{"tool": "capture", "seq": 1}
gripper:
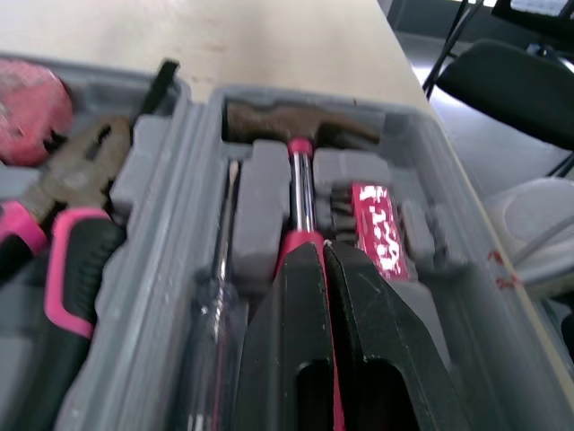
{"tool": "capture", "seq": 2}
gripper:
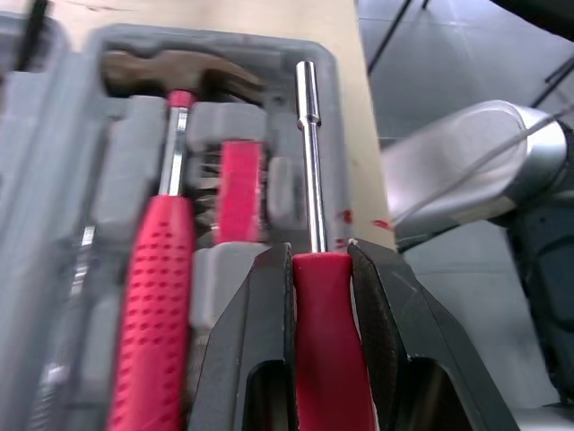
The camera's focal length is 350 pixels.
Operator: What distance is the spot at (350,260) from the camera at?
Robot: 93 mm.
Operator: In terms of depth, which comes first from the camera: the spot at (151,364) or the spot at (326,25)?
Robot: The spot at (151,364).
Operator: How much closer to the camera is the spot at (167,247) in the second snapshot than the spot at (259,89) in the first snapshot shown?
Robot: 44 mm.
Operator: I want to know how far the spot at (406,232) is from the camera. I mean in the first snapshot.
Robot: 141 mm.
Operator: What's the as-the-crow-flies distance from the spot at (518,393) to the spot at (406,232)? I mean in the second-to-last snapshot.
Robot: 63 mm.
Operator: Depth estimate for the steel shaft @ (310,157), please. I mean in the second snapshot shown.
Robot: 123 mm.
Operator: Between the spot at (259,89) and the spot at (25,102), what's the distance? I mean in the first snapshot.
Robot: 104 mm.
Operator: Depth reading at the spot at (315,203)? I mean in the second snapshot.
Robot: 116 mm.
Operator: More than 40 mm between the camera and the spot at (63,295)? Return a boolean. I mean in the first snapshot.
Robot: True
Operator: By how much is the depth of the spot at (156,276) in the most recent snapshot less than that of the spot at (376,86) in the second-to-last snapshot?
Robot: 119 mm.
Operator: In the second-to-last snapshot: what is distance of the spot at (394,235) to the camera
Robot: 134 mm.
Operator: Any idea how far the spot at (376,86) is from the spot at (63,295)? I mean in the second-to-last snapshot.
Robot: 221 mm.
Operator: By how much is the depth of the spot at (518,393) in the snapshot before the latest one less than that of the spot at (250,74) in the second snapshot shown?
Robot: 57 mm.
